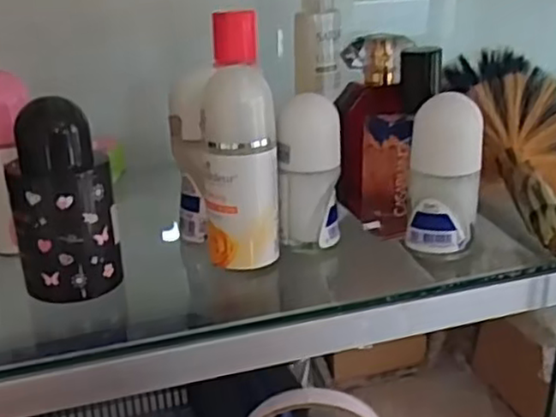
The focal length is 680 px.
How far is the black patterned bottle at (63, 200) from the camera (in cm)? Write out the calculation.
Edges: (44, 96), (81, 302)
True size ≈ 10.8 cm
Size in pixels = √((81 - 44)² + (302 - 96)²) = 209 px
Distance = focal length × true size / size in pixels = 680 × 10.8 / 209 = 35.1 cm
